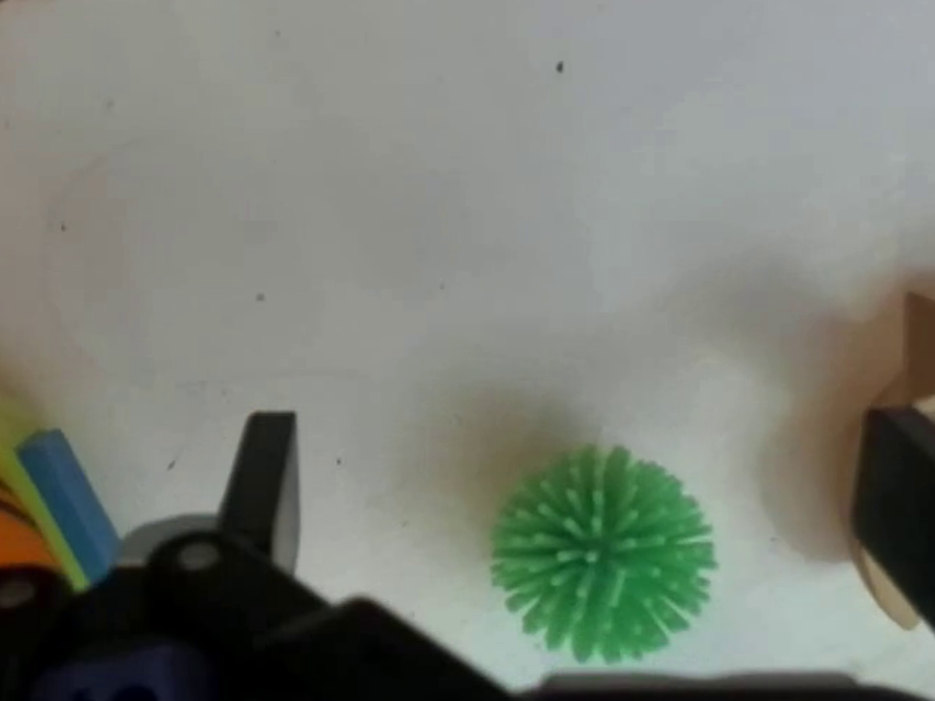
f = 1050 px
From where the picture was taken, the green toy near (605, 554) is about 18.1 cm away.
For the green toy near (605, 554), the width is 3.6 cm.
